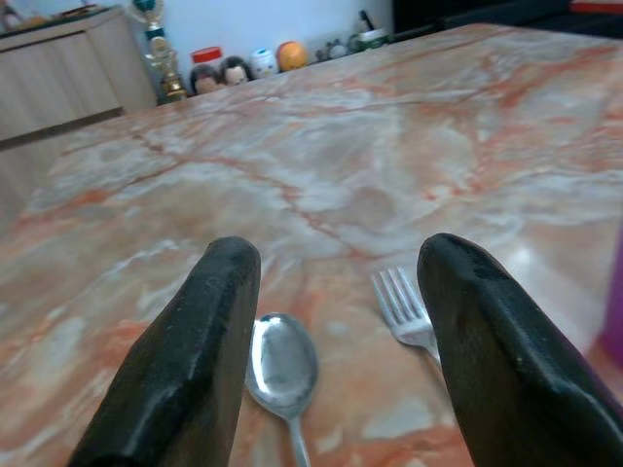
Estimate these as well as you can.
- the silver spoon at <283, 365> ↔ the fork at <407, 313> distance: 8.1 cm
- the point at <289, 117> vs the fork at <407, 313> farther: the point at <289, 117>
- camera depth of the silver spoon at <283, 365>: 21.2 cm
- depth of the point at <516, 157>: 36.5 cm
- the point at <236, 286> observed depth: 7.4 cm
